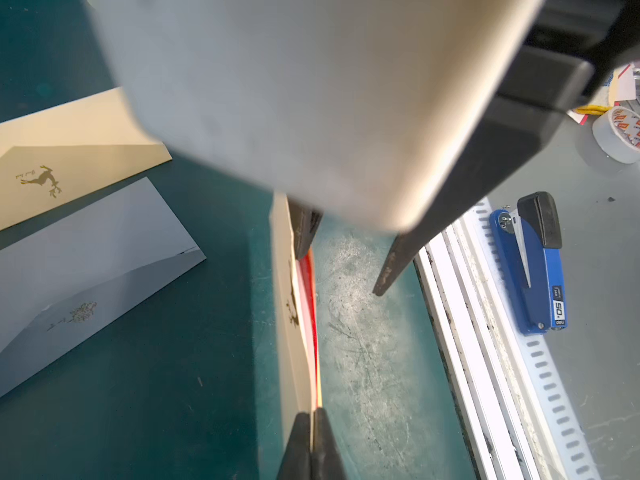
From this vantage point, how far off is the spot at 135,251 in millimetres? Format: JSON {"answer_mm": 250}
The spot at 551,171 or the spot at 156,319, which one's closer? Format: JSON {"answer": "spot at 156,319"}
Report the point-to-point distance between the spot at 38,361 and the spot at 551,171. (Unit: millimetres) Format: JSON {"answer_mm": 642}
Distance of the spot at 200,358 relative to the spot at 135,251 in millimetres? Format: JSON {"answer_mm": 114}
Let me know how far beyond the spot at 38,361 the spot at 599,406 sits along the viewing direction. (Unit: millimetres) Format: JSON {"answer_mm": 98}
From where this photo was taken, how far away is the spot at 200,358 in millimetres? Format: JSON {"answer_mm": 231}
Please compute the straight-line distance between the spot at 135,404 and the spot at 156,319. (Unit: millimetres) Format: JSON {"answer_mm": 64}
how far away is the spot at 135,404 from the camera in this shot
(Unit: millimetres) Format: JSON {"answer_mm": 209}
